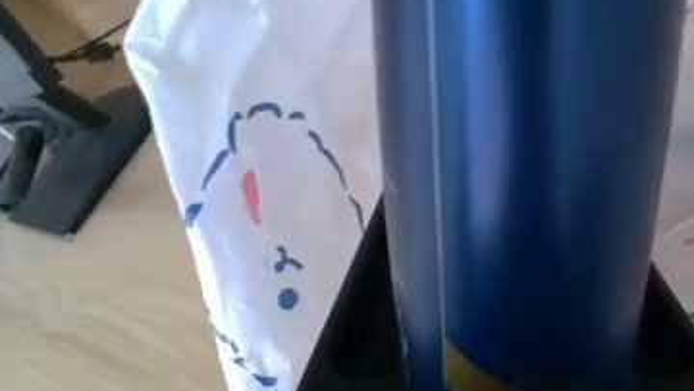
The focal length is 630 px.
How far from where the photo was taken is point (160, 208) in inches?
18.10

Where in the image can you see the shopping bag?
(293, 251)

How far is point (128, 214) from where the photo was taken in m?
0.500

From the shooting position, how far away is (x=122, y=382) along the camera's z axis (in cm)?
33.8

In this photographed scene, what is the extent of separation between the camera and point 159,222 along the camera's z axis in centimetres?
44.7

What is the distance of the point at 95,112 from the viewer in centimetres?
67.8

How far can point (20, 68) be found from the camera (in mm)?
465

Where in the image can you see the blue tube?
[529, 116]
